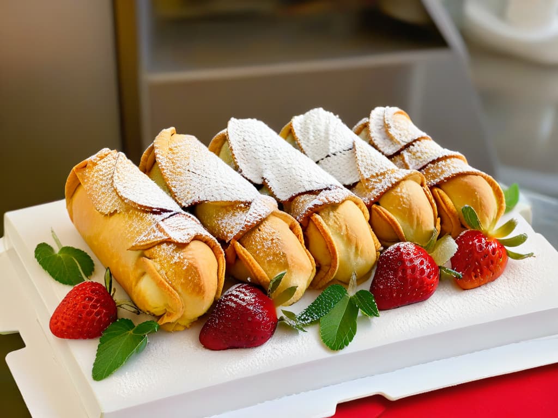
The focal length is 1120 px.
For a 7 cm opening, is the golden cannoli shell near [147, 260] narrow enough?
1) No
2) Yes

2)

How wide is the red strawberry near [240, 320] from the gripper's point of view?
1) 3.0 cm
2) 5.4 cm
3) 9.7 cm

1)

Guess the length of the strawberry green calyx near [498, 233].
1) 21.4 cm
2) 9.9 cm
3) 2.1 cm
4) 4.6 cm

4)

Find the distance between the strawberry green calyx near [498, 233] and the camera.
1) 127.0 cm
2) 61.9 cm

2)

